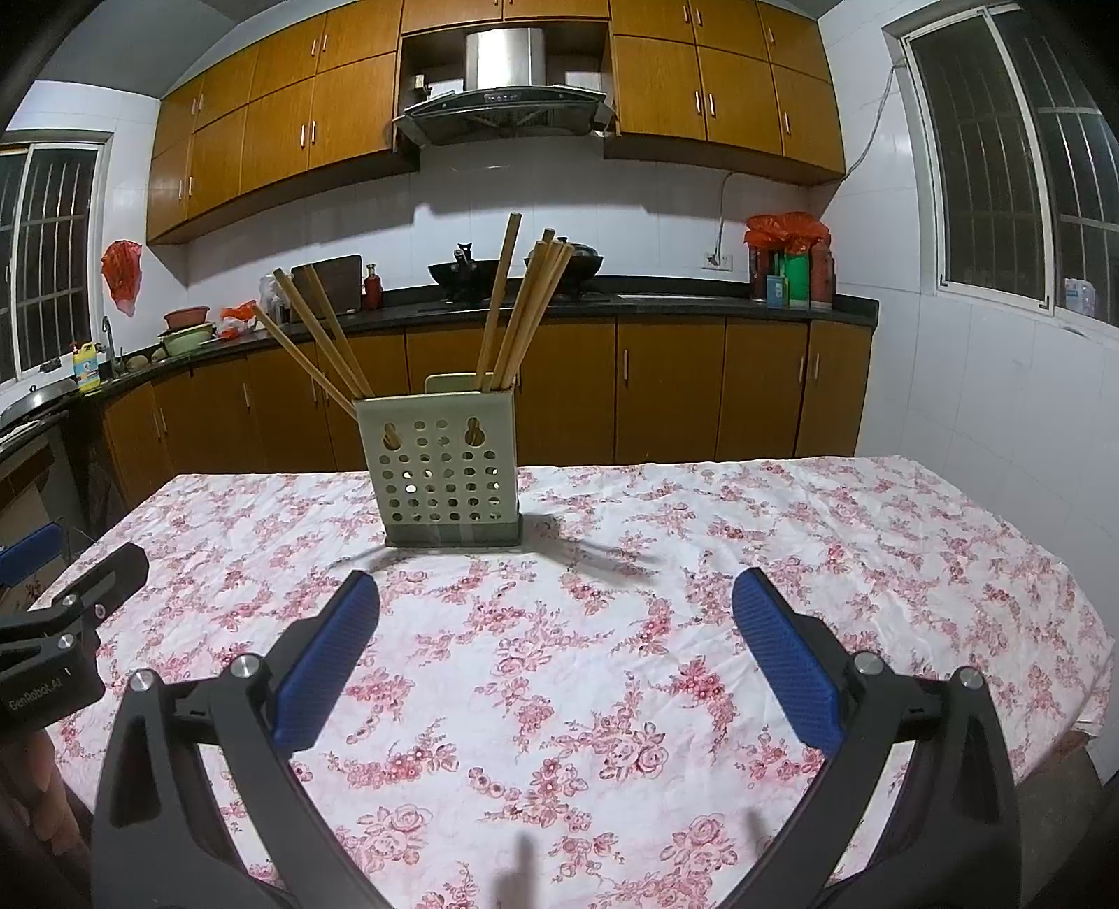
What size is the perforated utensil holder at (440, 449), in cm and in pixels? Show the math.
Real span ~ 15.5 cm
Opposite edges: (432, 376), (442, 545)
Apparent span = sqrt((442 - 432)**2 + (545 - 376)**2) = 169 px
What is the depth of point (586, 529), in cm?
40.5
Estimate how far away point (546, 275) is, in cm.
26.7
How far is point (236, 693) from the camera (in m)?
0.052
